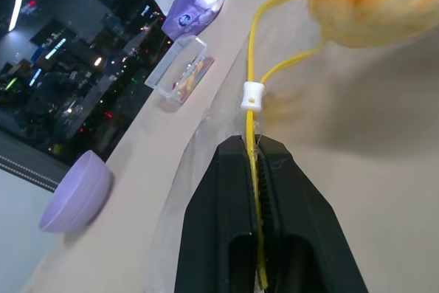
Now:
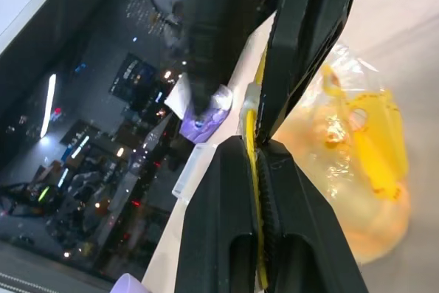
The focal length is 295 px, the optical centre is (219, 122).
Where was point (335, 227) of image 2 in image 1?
on the gripper
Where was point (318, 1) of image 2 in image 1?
moved
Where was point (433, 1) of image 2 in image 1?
out of view
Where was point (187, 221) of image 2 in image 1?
on the gripper
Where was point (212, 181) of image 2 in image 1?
on the gripper
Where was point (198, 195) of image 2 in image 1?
on the gripper
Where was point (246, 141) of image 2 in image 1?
on the gripper
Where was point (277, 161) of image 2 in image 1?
on the gripper
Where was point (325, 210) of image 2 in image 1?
on the gripper
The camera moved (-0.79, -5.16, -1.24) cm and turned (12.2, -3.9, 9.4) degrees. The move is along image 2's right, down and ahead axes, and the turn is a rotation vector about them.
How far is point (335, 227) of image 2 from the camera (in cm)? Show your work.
In image 1: it moves with the camera, so can't triangulate
Depth by eye ≈ 6.3 cm
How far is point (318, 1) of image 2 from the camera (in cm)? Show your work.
In image 1: it moved, so can't triangulate
Depth by eye ≈ 7.8 cm
